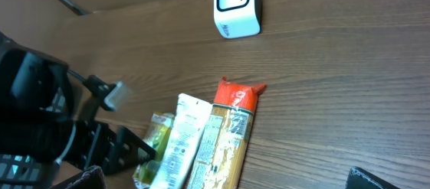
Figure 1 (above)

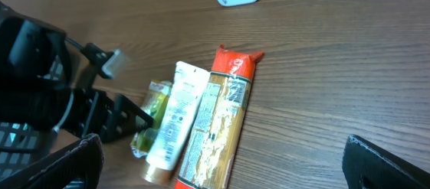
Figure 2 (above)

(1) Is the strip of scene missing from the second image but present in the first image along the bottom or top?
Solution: top
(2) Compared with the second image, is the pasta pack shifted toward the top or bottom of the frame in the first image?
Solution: bottom
